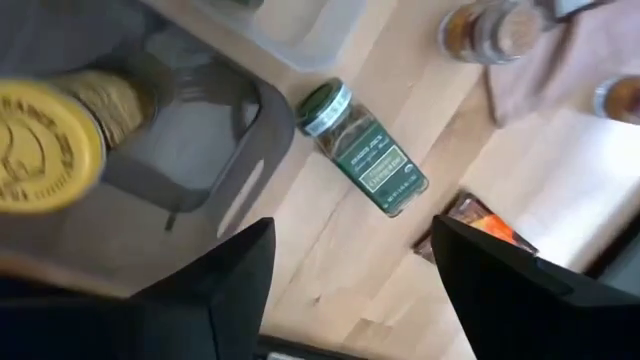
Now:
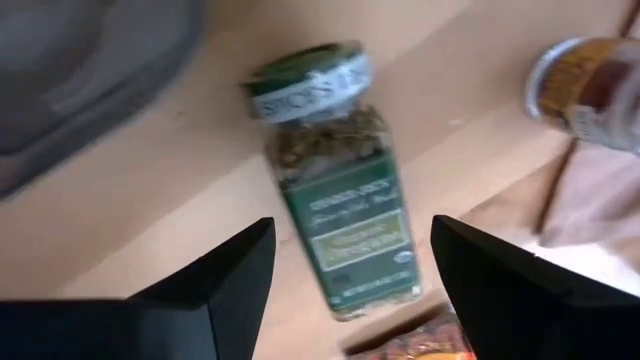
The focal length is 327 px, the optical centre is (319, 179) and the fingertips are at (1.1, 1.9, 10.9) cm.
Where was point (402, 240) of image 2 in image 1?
[403, 160]
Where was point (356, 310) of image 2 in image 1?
[399, 207]
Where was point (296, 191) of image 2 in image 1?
[340, 160]
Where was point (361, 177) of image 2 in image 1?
[368, 139]
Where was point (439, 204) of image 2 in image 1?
[424, 133]
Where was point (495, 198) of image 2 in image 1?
[456, 114]
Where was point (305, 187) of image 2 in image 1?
[344, 156]
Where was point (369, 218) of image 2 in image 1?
[381, 156]
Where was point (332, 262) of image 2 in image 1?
[374, 186]
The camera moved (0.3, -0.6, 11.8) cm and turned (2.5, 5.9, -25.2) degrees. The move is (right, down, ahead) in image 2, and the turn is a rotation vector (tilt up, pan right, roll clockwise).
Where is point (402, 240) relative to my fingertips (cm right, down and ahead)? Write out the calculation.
Same point in image 1: (403, 160)
Lens distortion: small
Corrected for the turn = (403, 160) rotated by (-2.5, -5.9, 25.2) degrees = (366, 204)
Shift in x = 366 - 402 = -36 px
Pixels from centre = 366 - 319 = 47 px
Depth = (focal length * move right - pixels from centre * move ahead) / shift = (327 * 0.3 - 47 * 11.8) / (-36) = (98.1 - 554.6) / (-36) = -456.5 / (-36) = 12.7 cm
Right of the camera = (x - centre x) * depth / focal length = (402 - 319) * 12.7 / 327 = 3.2 cm
Down from the camera = (y - centre y) * depth / focal length = (240 - 179) * 12.7 / 327 = 2.4 cm
From the fingertips = (right, down, depth) - fingertips = (3.2, 2.4, 12.7) - (1.1, 1.9, 10.9) = (2.1, 0.5, 1.8) cm
Would closing now pinch that exact spot? maybe
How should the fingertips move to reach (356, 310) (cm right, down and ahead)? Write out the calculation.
Same point in image 1: (399, 207)
Lens distortion: small
Corrected for the turn = (399, 207) rotated by (-2.5, -5.9, 25.2) degrees = (343, 244)
Shift in y = 244 - 310 = -66 px
Pixels from centre = 244 - 179 = 65 px
Depth = (focal length * move down - pixels from centre * move ahead) / shift = (327 * (-0.6) - 65 * 11.8) / (-66) = (-196.2 - 767) / (-66) = -963.2 / (-66) = 14.6 cm
Right of the camera = (x - centre x) * depth / focal length = (356 - 319) * 14.6 / 327 = 1.7 cm
Down from the camera = (y - centre y) * depth / focal length = (310 - 179) * 14.6 / 327 = 5.8 cm
From the fingertips = (right, down, depth) - fingertips = (1.7, 5.8, 14.6) - (1.1, 1.9, 10.9) = (0.6, 3.9, 3.7) cm
Would closing now pinch that exact spot? no
